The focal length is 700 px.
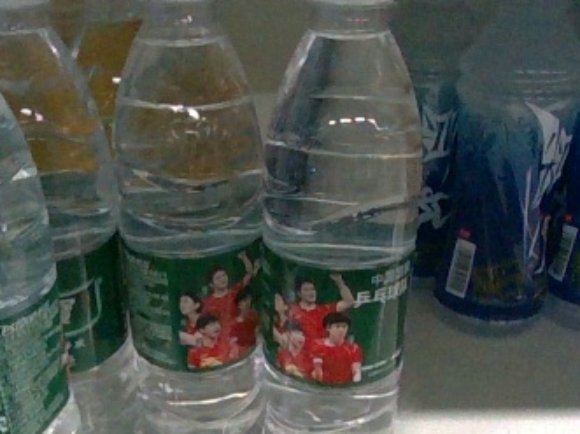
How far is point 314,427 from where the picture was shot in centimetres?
29.8

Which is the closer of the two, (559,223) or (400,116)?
(400,116)

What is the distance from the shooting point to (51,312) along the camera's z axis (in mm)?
237

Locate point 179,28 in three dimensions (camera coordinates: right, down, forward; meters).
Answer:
(-0.040, -0.068, 0.264)

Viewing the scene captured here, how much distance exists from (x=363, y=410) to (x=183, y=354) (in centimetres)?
8.0

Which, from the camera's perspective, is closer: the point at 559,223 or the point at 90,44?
the point at 90,44

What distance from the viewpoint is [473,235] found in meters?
0.426

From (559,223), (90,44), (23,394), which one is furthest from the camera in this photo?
(559,223)

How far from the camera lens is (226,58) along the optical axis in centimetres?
27.2

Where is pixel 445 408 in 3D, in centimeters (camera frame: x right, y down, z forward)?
(8.4, 10.3, 36.9)

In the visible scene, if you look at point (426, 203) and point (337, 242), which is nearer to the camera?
point (337, 242)

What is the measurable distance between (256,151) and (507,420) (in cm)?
20.1

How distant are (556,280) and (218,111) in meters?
0.278

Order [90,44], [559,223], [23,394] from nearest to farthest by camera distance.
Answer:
[23,394] < [90,44] < [559,223]

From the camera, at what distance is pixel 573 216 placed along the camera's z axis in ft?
1.428

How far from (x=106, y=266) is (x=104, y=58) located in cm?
9.2

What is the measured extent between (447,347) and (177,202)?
0.226 metres

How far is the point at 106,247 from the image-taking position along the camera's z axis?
288 mm

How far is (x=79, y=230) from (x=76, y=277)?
20 millimetres

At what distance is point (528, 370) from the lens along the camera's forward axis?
406mm

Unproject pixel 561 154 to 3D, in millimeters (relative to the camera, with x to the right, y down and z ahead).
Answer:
(155, -34, 412)

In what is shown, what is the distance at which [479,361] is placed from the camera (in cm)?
41.4

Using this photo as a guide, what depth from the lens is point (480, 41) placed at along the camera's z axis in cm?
40.5
